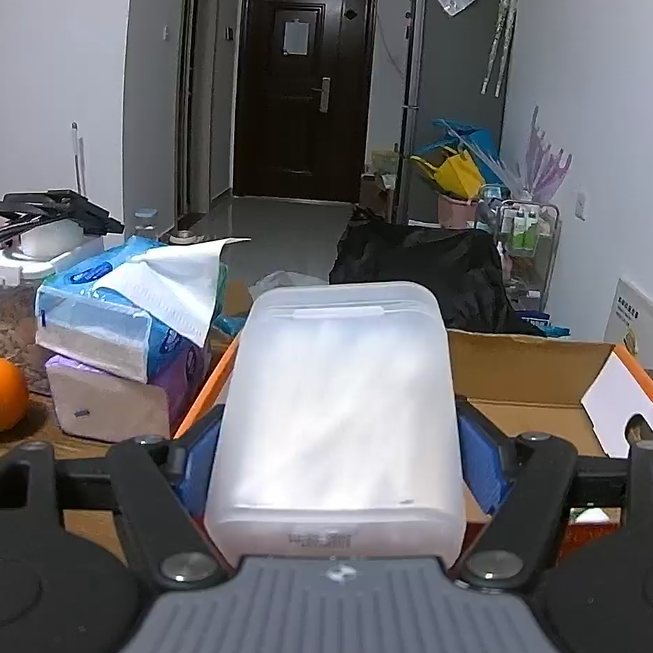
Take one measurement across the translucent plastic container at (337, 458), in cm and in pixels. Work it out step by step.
Actual size ~ 5.5 cm
Opposite edges: (222, 422), (456, 424)
Size in the image = sqrt((456 - 222)**2 + (424 - 422)**2) = 234 px
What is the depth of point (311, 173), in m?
4.574
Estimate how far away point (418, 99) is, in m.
2.710
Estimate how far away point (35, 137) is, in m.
2.324
